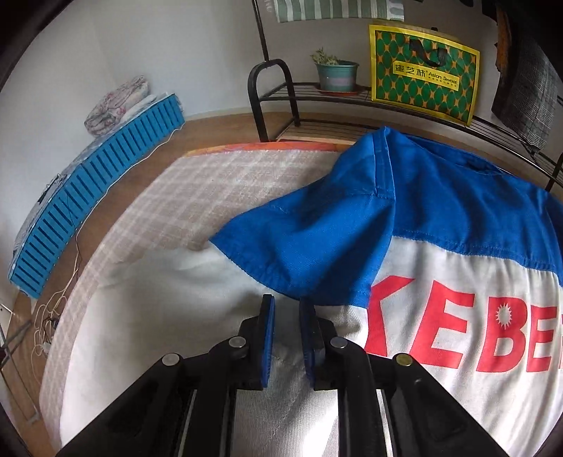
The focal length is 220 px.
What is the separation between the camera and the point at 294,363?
0.097 meters

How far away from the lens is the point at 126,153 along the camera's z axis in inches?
43.86

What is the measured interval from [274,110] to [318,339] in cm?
137.9

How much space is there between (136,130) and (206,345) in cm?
165.1

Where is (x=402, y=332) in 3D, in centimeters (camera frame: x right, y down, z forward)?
(6.7, 4.9, 10.1)

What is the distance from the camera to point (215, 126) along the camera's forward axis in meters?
1.209

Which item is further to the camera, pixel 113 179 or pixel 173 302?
pixel 113 179

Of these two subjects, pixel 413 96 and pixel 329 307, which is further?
pixel 413 96

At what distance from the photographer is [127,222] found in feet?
0.922

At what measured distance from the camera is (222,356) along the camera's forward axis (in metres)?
0.066

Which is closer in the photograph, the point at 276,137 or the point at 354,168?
the point at 354,168

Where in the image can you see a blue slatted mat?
(88,196)

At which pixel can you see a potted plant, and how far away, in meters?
(335, 71), 0.519 meters

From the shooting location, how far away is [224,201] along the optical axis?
22.9 centimetres

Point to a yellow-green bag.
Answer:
(422, 70)

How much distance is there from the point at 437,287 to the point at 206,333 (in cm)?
14.5

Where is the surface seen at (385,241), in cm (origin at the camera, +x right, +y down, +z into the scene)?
(6.2, -0.2, 12.1)

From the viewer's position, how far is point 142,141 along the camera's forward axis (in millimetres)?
1197

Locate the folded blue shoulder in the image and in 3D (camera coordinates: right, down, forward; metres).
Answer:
(316,246), at (0.021, 0.000, 0.132)

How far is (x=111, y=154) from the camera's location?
1015mm

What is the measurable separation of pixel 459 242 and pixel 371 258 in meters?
0.086
